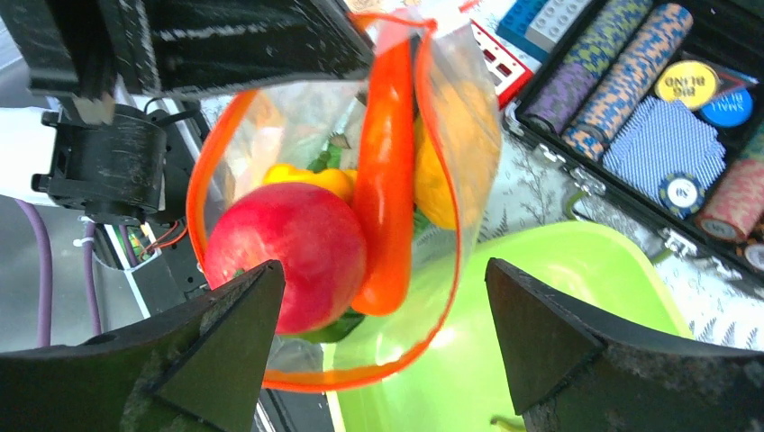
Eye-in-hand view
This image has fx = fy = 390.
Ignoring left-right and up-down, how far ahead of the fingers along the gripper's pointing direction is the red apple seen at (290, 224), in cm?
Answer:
About 2 cm.
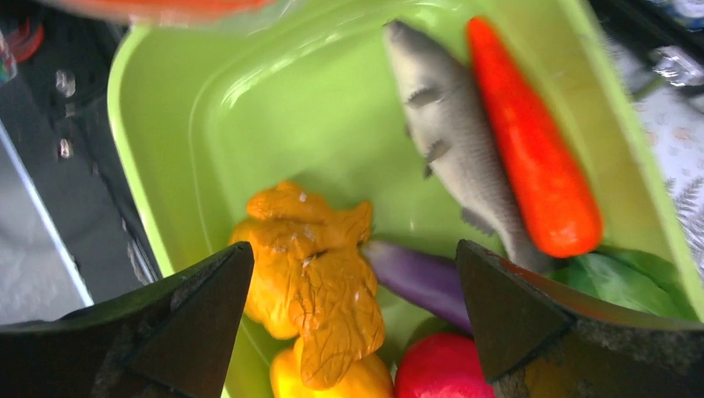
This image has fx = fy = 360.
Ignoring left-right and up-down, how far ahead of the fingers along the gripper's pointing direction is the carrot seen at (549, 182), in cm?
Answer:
About 7 cm.
